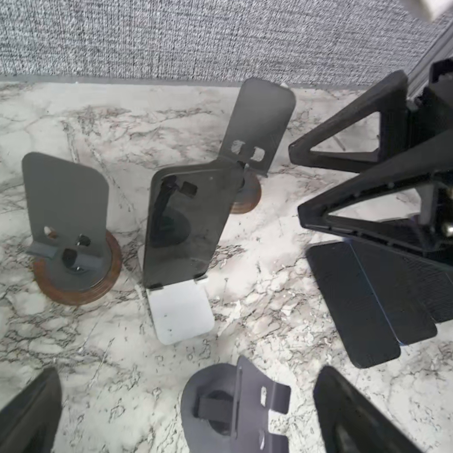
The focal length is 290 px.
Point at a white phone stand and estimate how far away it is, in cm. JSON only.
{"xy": [181, 312], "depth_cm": 31.8}
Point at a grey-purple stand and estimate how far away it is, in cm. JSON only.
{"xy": [235, 419], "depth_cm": 19.0}
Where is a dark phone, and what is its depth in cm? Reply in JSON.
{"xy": [186, 223], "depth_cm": 23.7}
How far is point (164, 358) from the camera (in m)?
0.30
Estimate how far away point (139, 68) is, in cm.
53.4
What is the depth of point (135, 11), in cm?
46.4
